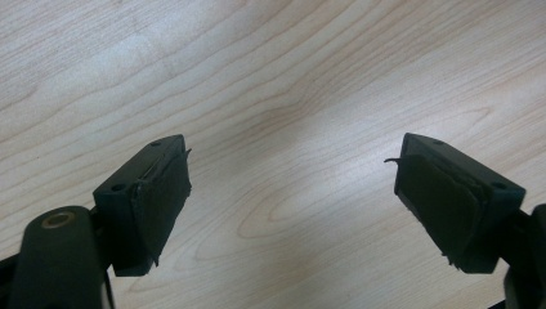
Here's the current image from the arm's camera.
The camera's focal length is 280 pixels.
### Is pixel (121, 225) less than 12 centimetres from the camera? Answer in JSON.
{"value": true}

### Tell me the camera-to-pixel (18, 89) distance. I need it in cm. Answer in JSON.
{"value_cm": 15.3}

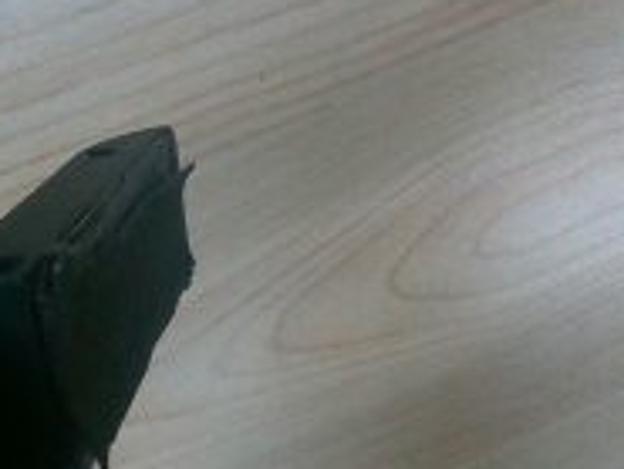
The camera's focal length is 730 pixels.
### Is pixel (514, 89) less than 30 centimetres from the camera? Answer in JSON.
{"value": true}

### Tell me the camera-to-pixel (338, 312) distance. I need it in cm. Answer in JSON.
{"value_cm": 17.3}

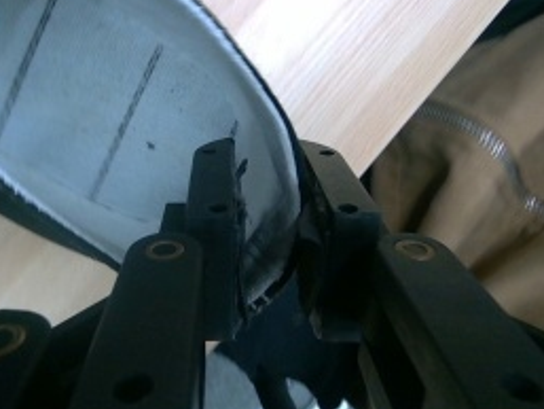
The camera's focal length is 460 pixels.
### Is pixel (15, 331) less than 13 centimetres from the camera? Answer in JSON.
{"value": true}

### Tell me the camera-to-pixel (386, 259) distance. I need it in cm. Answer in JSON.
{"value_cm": 7.3}

